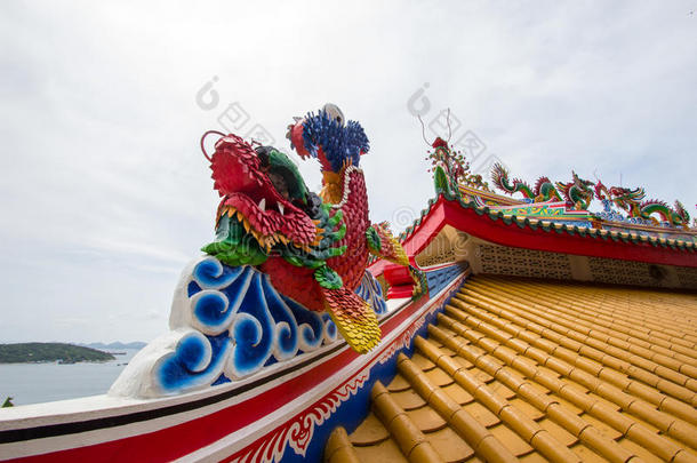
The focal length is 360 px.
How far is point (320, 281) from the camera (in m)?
1.36
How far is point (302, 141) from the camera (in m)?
1.68
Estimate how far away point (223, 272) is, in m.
1.16
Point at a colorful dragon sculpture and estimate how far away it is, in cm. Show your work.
Pixel: (305, 221)
Opposite edges: (237, 136), (371, 346)
Size in pixels = sqrt((371 - 237)**2 + (346 - 136)**2) = 249 px
Physical size ~ 95.0 cm
Depth = focal length * physical size / size in pixels = 360 * 95.0 / 249 = 137.3 cm
